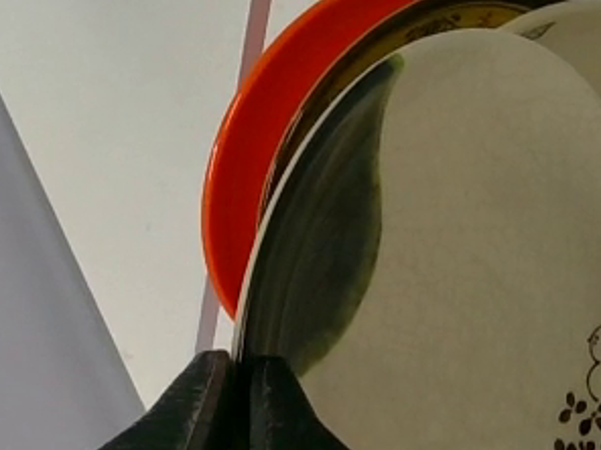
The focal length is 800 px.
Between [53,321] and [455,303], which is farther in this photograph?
[53,321]

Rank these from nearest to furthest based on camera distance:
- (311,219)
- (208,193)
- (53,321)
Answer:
(311,219), (208,193), (53,321)

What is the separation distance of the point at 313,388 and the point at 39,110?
0.491 m

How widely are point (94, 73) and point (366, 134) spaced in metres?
0.410

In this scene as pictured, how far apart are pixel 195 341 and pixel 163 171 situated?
0.358 ft

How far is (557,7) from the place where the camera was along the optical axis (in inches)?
8.83

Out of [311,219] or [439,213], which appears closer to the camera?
[311,219]

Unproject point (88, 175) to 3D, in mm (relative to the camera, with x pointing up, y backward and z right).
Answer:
(34, -557, -149)

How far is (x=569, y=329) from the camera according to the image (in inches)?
7.77

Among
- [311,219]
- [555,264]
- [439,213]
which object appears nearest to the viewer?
[311,219]

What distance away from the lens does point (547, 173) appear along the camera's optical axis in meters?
0.197

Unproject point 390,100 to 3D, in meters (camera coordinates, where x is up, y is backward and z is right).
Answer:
(0.025, -0.166, 0.018)

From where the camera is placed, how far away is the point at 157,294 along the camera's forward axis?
1.706 ft

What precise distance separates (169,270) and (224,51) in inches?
5.70

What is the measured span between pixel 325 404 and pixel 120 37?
404 mm

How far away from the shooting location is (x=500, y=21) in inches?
9.64

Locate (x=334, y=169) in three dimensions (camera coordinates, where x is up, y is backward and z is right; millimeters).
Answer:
(11, -157, 6)

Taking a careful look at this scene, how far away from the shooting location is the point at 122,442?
0.098m

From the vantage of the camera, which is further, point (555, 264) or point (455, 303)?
point (555, 264)

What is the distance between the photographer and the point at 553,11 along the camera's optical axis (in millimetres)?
223

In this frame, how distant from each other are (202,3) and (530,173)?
12.09 inches

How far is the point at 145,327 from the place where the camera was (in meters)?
0.533

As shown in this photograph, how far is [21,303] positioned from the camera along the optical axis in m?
0.581
